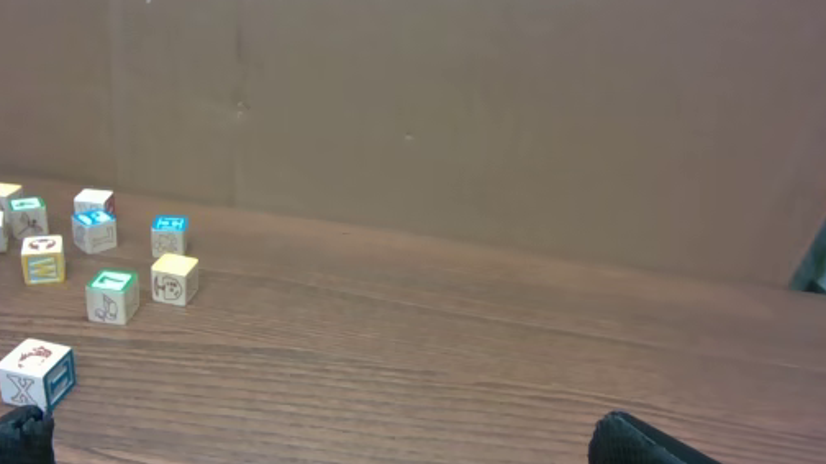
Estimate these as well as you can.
how far forward along the approach axis is the cream cube located at <110, 292> relative to the finger tips
Report lengths in cm. Round it. 27 centimeters
Relative to my fingertips, how far to the side is the cream cube located at <110, 292>? Report lengths in cm. Round it. left 17 centimeters
